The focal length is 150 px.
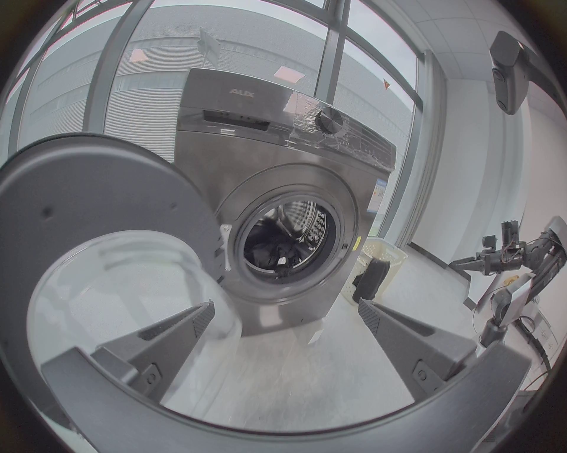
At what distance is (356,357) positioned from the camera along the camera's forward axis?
51.6 centimetres

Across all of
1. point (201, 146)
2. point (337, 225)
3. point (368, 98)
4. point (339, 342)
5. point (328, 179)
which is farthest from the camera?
point (368, 98)

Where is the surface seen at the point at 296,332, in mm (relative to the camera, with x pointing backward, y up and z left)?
(-623, -492, -64)

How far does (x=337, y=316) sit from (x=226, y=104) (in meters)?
0.97

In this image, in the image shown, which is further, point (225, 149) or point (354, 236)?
point (354, 236)

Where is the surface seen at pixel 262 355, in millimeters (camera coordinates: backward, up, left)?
(-496, -513, 83)

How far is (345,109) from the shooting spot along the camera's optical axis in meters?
1.01

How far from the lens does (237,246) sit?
0.35 metres

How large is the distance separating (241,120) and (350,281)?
0.92 m

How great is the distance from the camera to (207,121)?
21.7 cm

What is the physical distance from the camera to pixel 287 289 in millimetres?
488

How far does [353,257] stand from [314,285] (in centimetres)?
17.8

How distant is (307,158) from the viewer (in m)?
0.31

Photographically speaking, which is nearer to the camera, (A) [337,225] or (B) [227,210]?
(B) [227,210]

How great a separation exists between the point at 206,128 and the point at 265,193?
17.1cm

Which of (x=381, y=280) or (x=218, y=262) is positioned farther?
(x=381, y=280)

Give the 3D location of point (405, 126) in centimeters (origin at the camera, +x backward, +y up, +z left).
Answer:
(-133.5, 120.5, -147.9)

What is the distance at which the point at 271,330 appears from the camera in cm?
57.6

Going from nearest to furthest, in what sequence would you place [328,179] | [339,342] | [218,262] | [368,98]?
[218,262]
[328,179]
[339,342]
[368,98]

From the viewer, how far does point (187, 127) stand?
0.21 meters

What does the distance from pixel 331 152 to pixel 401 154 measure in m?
1.94

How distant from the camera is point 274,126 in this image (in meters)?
0.26

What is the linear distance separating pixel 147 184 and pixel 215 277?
23.5cm
